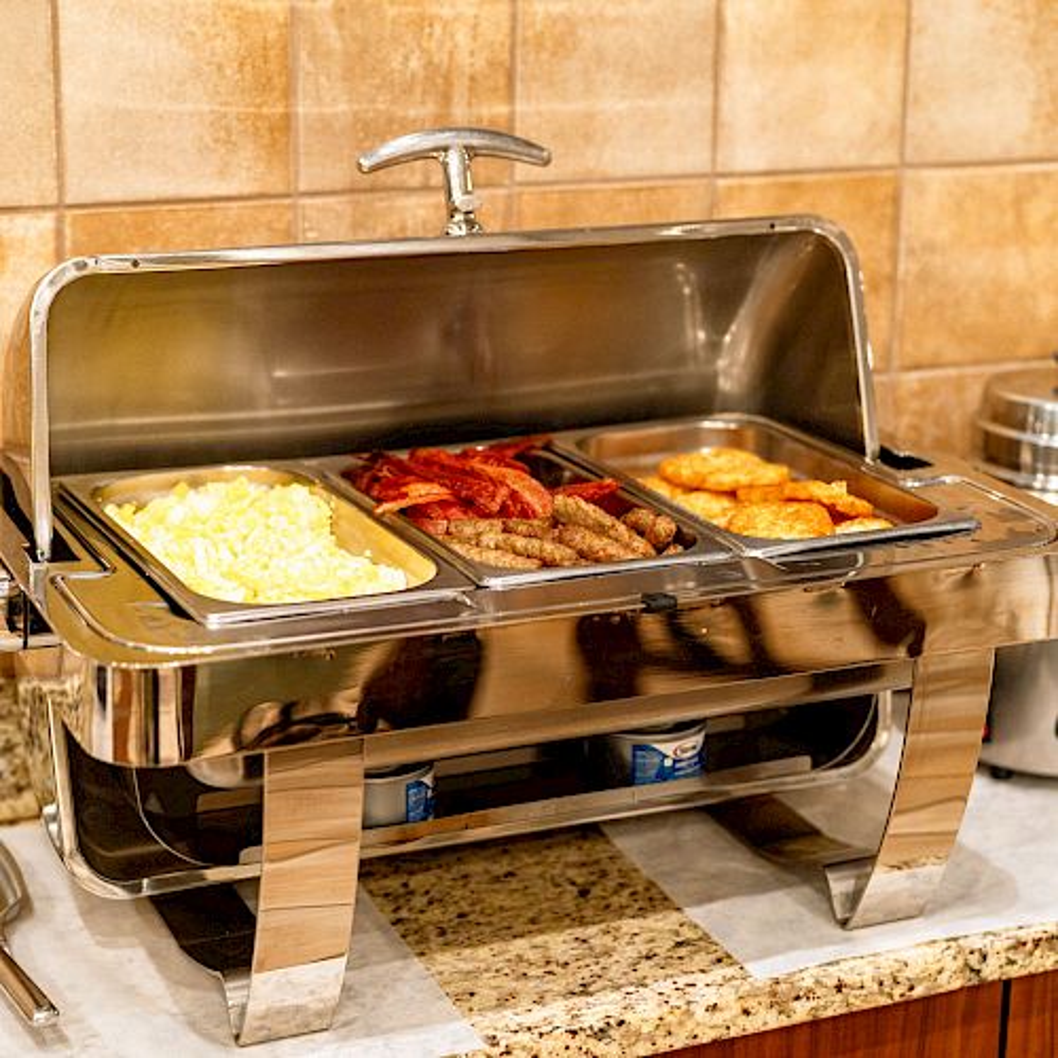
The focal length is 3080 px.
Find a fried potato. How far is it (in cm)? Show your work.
Position in the image: (720, 470)
Endpoints: (659, 468), (788, 470)
Apparent span = √((788 − 659)² + (470 − 468)²) = 129 px
Physical span ≈ 9.3 cm
Depth = focal length × physical span / apparent span = 3080 × 9.3 / 129 = 222.0 cm
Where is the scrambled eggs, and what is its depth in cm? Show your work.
Position in the image: (252, 542)
Endpoints: (104, 508), (405, 578)
Apparent span = √((405 − 104)² + (578 − 508)²) = 309 px
Physical span ≈ 20.3 cm
Depth = focal length × physical span / apparent span = 3080 × 20.3 / 309 = 202.3 cm
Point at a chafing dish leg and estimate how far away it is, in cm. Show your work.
Position in the image: (303, 891)
Endpoints: (280, 1037), (326, 741)
Apparent span = √((326 − 280)² + (1037 − 741)²) = 300 px
Physical span ≈ 18.5 cm
Depth = focal length × physical span / apparent span = 3080 × 18.5 / 300 = 189.9 cm
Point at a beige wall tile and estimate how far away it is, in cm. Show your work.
Position in the image: (178, 227)
Endpoints: (66, 233), (293, 223)
Apparent span = √((293 − 66)² + (233 − 223)²) = 227 px
Physical span ≈ 16.2 cm
Depth = focal length × physical span / apparent span = 3080 × 16.2 / 227 = 219.8 cm
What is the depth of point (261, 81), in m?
2.21
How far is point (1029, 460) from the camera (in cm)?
239.1
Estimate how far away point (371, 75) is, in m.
2.23
